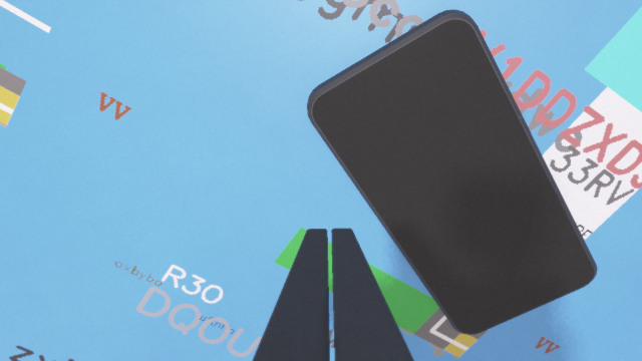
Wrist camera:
Question: Looking at this photo, what's the depth of the phone at <453, 173> in cm? A rough figure will do. Use a full sentence.
Answer: Along the camera's viewing axis, the phone at <453, 173> is 25 centimetres out.

Question: Based on this photo, what's the distance between the surface at <180, 249> and the phone at <453, 173> in cm? A rough figure will do. Use a full sentence.
Answer: A string stretched from the surface at <180, 249> to the phone at <453, 173> would measure 13 centimetres.

Question: hey which is further back, the surface at <103, 252> or the surface at <303, 270>
Use a full sentence.
Answer: Given the surface at <103, 252> and the surface at <303, 270>, the farther one from the lens is the surface at <103, 252>.

Question: Taking depth into account, what's the distance between the surface at <635, 187> and the surface at <303, 270> in cm? A rough figure will do. Use a full sentence.
Answer: Going straight from the surface at <635, 187> to the surface at <303, 270> covers 20 centimetres.

Question: Where along the depth axis is the surface at <330, 208>, counting from the camera in cm? A rough figure will do. Tell me briefly.
Answer: The surface at <330, 208> sits 27 centimetres from the camera.

Question: What's the distance to the surface at <224, 147> from the camera position in cm? A rough figure will do. Use a full sentence.
Answer: The distance between the lens and the surface at <224, 147> is 25 centimetres.

Question: Need depth of the surface at <180, 249> from the camera. (Unit: cm) A rough figure will do. Use a full sentence.
Answer: The z-distance from the camera to the surface at <180, 249> is 28 centimetres.

